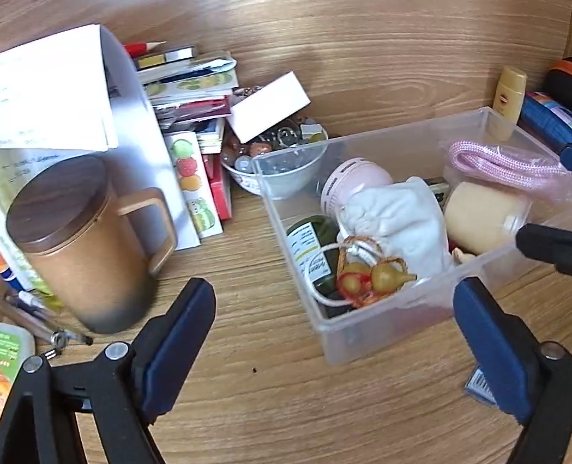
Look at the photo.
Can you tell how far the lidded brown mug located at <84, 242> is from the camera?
7.2 inches
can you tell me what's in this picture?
a robot gripper's dark fingers reach over a wooden surface with a clear plastic bin of small items, a brown lidded mug, a stack of books and papers, and a bowl of small round things.
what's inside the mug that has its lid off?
the mug actually has its lid on, so you can't see what's inside.
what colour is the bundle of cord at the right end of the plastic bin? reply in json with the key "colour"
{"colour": "pink"}
